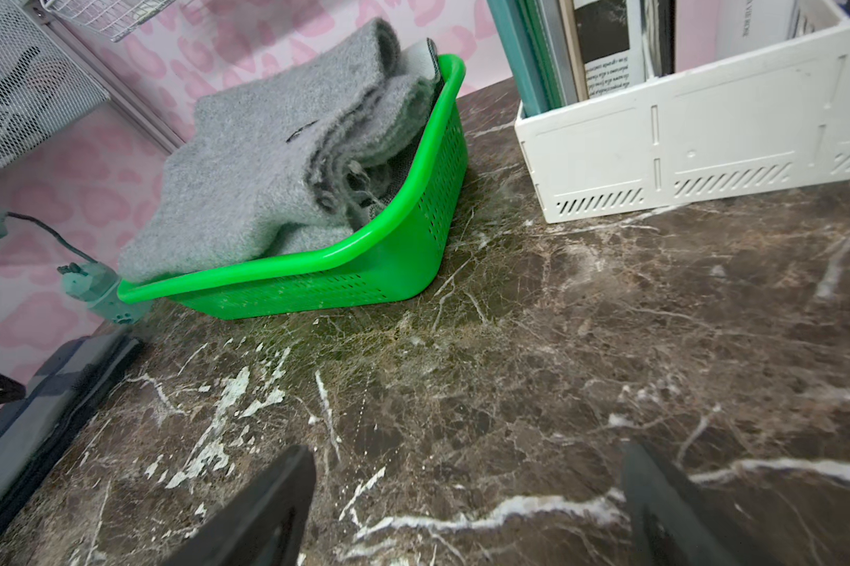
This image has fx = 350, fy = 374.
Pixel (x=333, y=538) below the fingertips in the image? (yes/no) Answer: Yes
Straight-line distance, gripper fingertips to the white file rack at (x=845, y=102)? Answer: Approx. 0.253m
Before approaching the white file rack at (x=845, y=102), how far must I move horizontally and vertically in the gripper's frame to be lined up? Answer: Right: 0.197m and up: 0.078m
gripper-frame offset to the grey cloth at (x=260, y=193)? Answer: Left: 0.131m, up: 0.027m and forward: 0.155m
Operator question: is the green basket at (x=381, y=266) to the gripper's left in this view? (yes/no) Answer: Yes
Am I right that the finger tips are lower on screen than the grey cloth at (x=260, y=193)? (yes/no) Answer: Yes
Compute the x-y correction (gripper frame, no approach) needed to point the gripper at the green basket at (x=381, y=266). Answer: Left: 0.062m and down: 0.027m
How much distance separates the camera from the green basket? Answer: Approx. 0.258m
